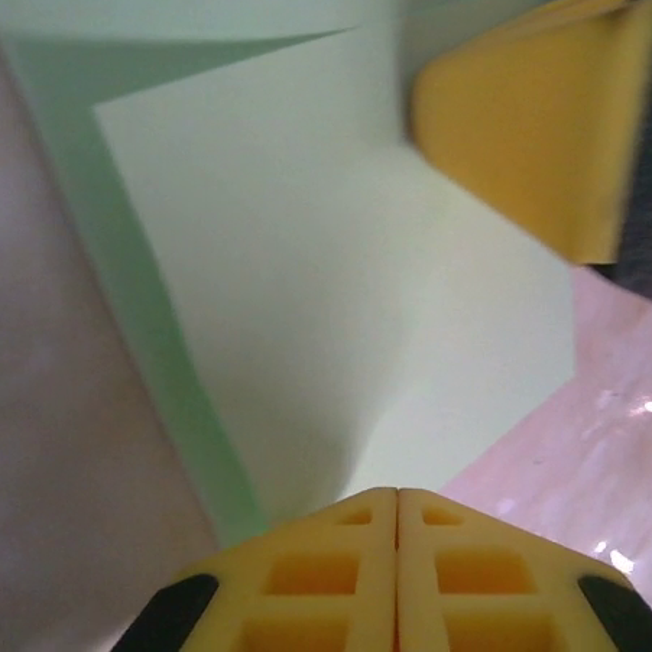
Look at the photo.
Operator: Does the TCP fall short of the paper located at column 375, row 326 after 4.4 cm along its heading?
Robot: No
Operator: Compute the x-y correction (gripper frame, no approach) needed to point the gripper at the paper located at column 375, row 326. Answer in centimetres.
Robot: 0.4 cm to the left, 2.4 cm up
